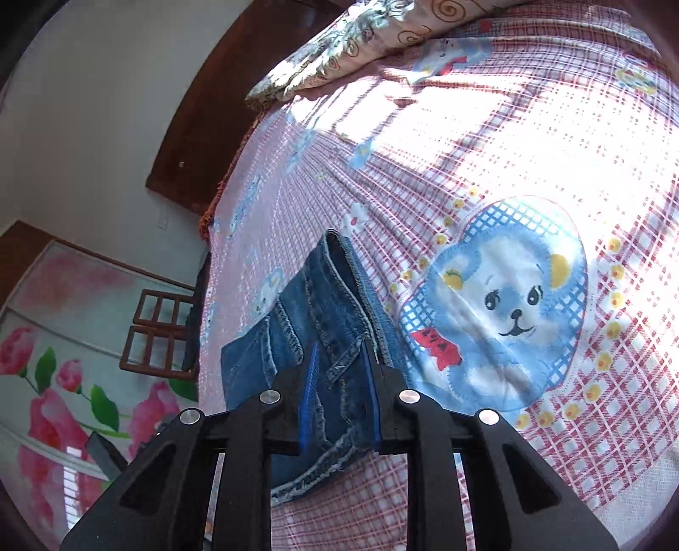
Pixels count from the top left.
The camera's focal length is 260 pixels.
which one is more distant the surface at (450, 71) or the surface at (187, 285)
A) the surface at (450, 71)
B) the surface at (187, 285)
Answer: B
From where this photo was taken, how far away is the surface at (298, 73)?
A) 1242 millimetres
B) 2093 millimetres
C) 737 millimetres
Answer: C
Camera distance of the surface at (411, 341)?
A) 369 millimetres
B) 738 millimetres
C) 92 millimetres
D) 185 millimetres
Answer: D
What distance separates the surface at (450, 71) from the surface at (311, 503)?
A) 525 millimetres
B) 147 millimetres
C) 78 millimetres
D) 278 millimetres
Answer: A
Depth check: is the surface at (311, 503) in front of the surface at (477, 267) from the camera's point of view?
A) Yes
B) No
Answer: B
How far off is the surface at (187, 285) from the surface at (453, 301)?
A) 335 millimetres
B) 2479 millimetres
C) 1272 millimetres
D) 653 millimetres
Answer: B
How far is the surface at (453, 301) from where the picture was taken?
A) 170 millimetres
B) 116 millimetres
Answer: A
What is the true 3D distance from the surface at (298, 73) to the surface at (411, 341)?
A) 2668 millimetres
B) 1021 millimetres
C) 631 millimetres
D) 1650 millimetres
Answer: B
